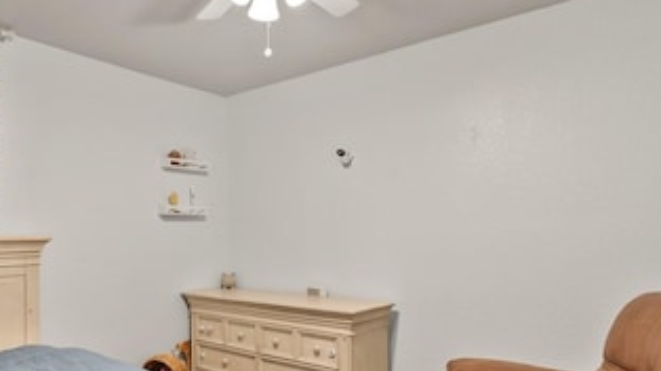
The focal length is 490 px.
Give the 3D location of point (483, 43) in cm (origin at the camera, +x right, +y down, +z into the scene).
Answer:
(79, -75, 297)

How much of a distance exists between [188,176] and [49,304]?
1407mm

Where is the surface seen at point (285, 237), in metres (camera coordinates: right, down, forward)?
(-0.37, 0.40, 3.59)

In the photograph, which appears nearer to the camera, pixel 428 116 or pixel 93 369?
pixel 93 369

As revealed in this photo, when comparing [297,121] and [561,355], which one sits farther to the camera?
[297,121]

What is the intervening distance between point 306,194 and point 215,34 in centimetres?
126

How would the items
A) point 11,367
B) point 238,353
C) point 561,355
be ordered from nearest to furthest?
point 11,367 < point 561,355 < point 238,353

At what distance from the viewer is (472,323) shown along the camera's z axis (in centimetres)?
283

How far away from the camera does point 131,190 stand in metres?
3.19

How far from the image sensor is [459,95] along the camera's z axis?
3.01 metres

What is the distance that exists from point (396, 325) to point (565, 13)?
1873mm

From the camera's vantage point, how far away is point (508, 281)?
9.10 feet

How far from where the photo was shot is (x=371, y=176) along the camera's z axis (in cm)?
326

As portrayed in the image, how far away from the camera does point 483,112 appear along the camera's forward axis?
9.62 feet

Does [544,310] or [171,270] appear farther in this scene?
[171,270]

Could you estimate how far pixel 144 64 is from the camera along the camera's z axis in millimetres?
3183

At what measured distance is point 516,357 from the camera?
2.68 metres

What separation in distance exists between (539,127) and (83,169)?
8.58 feet

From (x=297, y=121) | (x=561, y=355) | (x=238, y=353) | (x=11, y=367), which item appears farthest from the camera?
(x=297, y=121)

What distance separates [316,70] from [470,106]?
43.2 inches

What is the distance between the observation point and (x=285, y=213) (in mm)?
3605

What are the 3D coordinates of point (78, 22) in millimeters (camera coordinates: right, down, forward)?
(-1345, -851, 2516)

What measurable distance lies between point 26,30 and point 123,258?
1.45m
